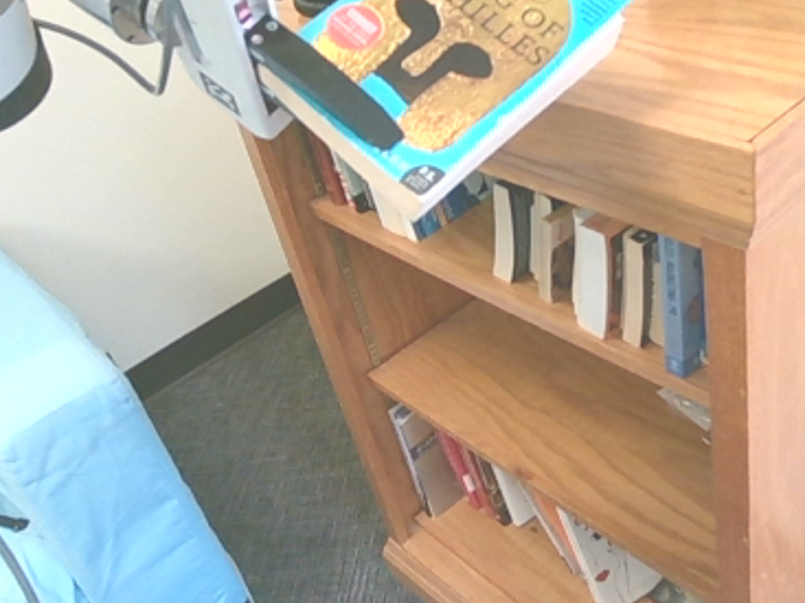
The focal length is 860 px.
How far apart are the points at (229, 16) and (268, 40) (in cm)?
2.9
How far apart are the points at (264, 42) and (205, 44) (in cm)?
5.4
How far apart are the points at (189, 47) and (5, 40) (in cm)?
10.3
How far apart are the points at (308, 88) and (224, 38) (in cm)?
5.4
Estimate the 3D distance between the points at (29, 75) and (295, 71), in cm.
19.7
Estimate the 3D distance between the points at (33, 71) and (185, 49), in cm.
10.1
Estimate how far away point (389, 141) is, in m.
0.527
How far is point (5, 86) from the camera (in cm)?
54.2
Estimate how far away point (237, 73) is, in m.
0.529
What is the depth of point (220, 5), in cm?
46.0
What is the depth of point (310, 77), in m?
0.499
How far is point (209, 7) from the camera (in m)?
0.465
